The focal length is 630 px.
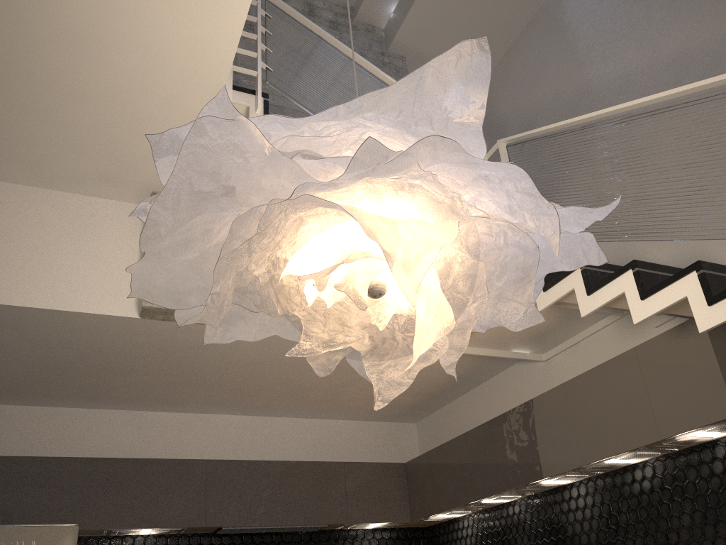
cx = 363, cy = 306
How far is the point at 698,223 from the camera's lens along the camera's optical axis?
8.31ft

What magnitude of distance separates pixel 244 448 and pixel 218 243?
14.7 ft

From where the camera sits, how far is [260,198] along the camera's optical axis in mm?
1197

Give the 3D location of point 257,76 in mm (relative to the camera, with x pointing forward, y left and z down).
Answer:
(3585, 605, -1313)

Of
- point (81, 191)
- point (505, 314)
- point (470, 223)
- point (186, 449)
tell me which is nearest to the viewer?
point (470, 223)

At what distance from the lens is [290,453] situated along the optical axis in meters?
5.78

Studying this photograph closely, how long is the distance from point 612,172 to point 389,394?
2079 mm

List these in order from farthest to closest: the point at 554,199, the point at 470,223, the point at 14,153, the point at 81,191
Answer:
the point at 81,191 > the point at 14,153 > the point at 554,199 > the point at 470,223

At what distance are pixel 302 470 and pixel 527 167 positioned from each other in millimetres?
3185

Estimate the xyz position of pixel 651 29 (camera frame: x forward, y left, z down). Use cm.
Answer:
(413, -190, -182)

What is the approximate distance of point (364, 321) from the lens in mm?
1632

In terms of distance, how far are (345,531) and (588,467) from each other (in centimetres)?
262

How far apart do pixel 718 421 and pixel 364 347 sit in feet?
7.44

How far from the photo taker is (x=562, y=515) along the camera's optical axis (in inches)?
171

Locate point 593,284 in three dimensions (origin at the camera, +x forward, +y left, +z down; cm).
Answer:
(314, -115, -11)

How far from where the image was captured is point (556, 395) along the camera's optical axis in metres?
4.04

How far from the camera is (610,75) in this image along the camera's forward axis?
443 centimetres

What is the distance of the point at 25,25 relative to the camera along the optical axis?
2.87m

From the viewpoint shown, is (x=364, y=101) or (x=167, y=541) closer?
(x=364, y=101)

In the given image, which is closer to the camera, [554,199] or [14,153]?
[554,199]

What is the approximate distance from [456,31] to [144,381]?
391cm

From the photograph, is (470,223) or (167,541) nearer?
(470,223)

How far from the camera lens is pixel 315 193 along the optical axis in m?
1.25
